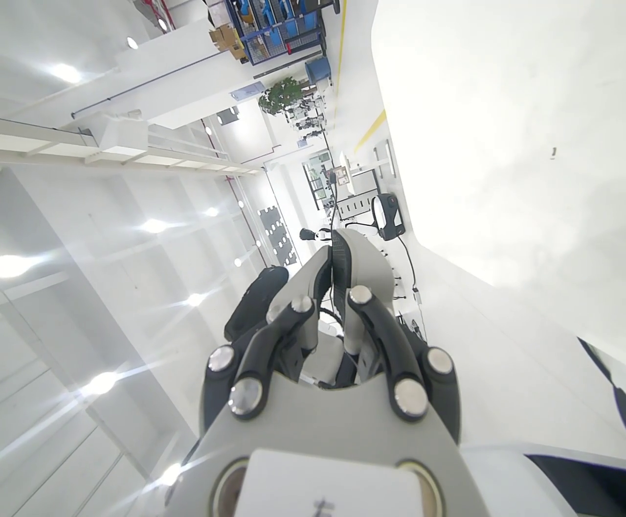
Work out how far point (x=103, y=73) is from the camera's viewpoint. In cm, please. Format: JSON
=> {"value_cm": 410.3}
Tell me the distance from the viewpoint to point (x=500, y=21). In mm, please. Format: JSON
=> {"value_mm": 223}
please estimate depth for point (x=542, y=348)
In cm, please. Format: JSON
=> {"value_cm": 123.9}
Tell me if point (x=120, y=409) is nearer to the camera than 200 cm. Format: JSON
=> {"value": false}
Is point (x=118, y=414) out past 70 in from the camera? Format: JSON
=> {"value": true}
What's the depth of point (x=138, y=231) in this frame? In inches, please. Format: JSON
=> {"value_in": 180.5}
